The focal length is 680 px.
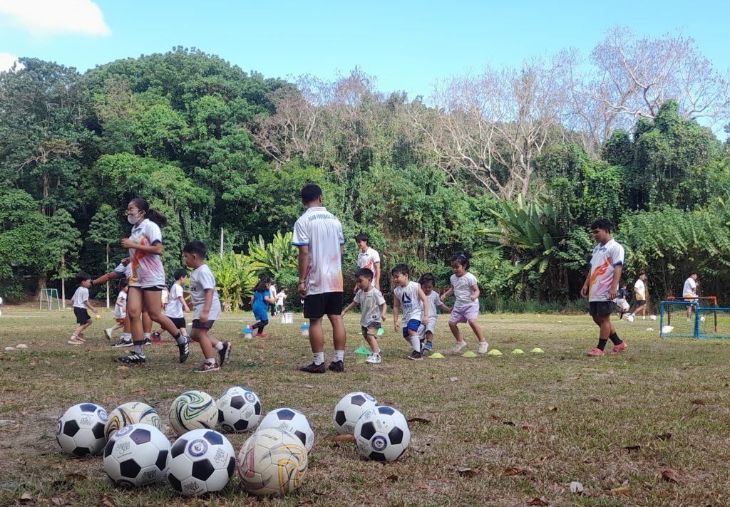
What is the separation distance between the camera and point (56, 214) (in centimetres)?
4838

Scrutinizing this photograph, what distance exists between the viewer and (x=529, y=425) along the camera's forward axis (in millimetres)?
4922

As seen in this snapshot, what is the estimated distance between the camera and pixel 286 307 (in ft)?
119

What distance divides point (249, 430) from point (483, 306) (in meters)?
26.9

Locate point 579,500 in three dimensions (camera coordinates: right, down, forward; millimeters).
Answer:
(1052, 1212, 3318)

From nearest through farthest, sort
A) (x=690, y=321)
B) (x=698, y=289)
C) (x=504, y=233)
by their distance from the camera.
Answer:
(x=690, y=321)
(x=698, y=289)
(x=504, y=233)

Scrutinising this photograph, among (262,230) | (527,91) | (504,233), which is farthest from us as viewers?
(262,230)

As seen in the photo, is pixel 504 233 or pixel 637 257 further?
pixel 504 233

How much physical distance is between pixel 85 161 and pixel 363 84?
2190cm

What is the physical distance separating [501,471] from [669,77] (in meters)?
41.8

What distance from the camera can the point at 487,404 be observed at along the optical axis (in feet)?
19.1

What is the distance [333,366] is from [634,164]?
26.0 metres

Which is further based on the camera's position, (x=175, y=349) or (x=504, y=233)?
(x=504, y=233)

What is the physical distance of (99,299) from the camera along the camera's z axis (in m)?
49.4

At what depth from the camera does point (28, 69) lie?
51875 millimetres

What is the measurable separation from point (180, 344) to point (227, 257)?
30.6 meters

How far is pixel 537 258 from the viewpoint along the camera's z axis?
99.6 ft

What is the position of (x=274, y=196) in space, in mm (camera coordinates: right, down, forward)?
(-6278, -3945, 47062)

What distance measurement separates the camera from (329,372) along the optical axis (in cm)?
803

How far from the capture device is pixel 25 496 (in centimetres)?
338

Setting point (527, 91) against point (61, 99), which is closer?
point (527, 91)

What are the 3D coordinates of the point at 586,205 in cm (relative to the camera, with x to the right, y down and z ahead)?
(977, -212, 2983)

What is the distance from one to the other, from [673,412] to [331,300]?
158 inches
